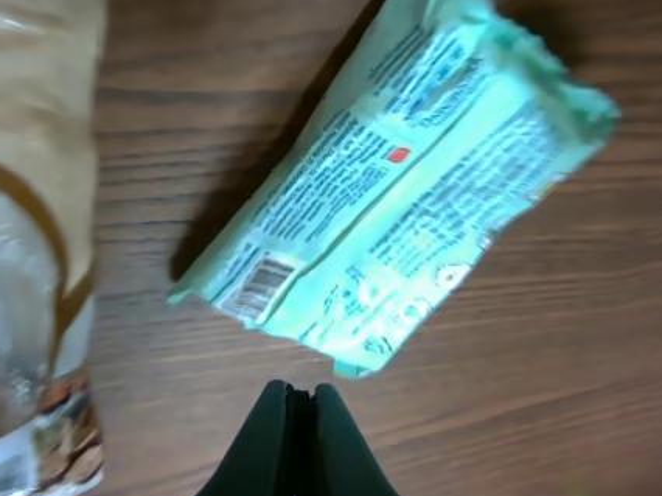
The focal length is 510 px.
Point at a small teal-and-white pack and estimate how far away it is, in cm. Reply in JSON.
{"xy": [456, 125], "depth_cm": 12.6}
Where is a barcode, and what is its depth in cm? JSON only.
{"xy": [247, 305], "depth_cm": 15.8}
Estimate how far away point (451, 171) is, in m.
0.135
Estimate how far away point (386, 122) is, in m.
0.123
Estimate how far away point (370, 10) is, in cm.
13.6
